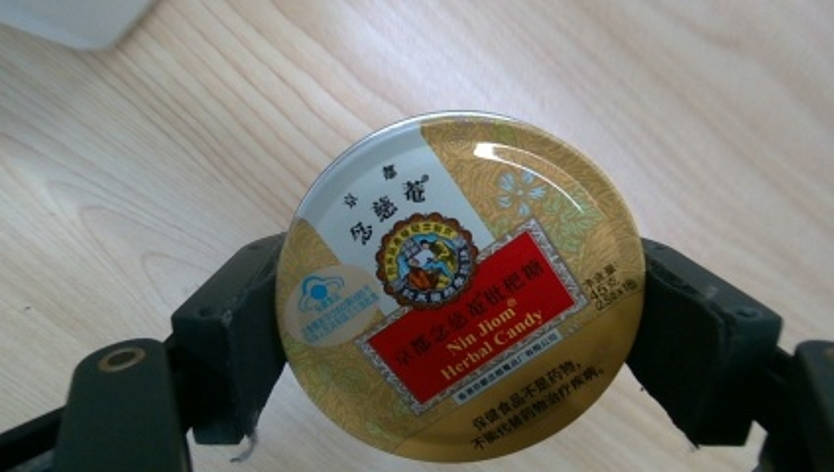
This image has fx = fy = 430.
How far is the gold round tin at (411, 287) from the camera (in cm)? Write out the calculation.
Real span ≈ 6.1 cm
Edge pixels: (278, 287), (642, 287)
Span in pixels = 642 - 278 = 364 px
Depth = focal length · real span / span in pixels = 430 · 6.1 / 364 = 7.2 cm
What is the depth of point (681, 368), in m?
0.071
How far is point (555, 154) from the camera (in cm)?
6.5
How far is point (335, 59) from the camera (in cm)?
16.4
